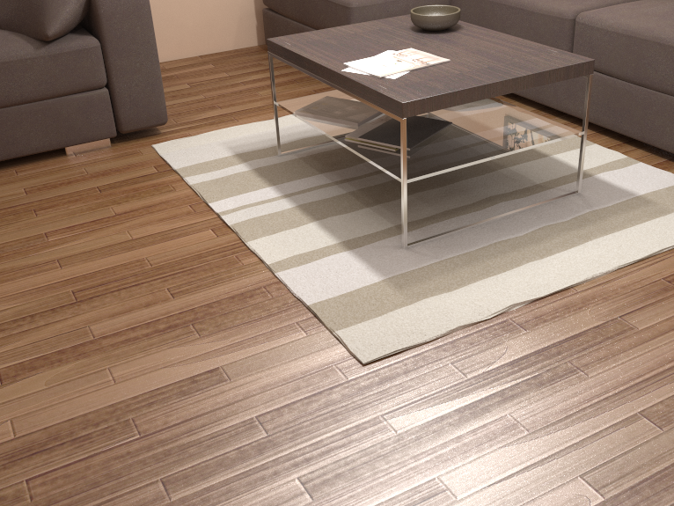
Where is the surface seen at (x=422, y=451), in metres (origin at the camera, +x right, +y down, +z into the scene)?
(0.21, 0.49, 1.94)

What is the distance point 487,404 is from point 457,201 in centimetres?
125

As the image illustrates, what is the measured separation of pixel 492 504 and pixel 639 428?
1.55 feet

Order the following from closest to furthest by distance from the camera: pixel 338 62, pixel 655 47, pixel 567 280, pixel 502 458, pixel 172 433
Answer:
pixel 502 458 < pixel 172 433 < pixel 567 280 < pixel 338 62 < pixel 655 47

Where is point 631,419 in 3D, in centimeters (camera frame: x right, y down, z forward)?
(76, 43, 200)

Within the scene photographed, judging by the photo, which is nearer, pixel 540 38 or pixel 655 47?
pixel 655 47

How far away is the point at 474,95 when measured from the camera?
270 centimetres

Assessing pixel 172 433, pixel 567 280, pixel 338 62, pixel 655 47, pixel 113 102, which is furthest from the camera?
pixel 113 102

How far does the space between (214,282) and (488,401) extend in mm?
1079

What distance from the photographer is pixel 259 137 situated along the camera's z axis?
3918mm

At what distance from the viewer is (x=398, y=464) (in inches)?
75.1

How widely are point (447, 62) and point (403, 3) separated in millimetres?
1529

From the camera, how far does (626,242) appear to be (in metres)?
2.80

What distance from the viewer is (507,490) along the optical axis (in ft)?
5.96

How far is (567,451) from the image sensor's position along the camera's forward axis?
6.30 feet

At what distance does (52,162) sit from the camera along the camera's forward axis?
3.78m

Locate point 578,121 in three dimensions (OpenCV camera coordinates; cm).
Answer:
(122, -66, 392)

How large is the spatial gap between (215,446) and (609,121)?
2543 mm

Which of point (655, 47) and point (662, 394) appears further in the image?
point (655, 47)

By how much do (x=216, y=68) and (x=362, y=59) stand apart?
7.62 feet

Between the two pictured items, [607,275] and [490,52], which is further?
[490,52]

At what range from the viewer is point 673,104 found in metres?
3.29

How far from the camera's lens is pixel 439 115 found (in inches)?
130
